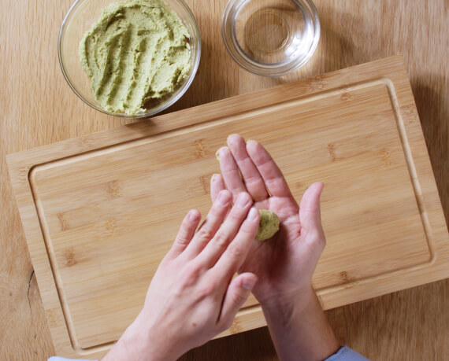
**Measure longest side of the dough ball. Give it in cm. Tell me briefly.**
Maybe 3.3 cm.

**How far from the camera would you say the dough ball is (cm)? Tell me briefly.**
It's 65.6 cm away.

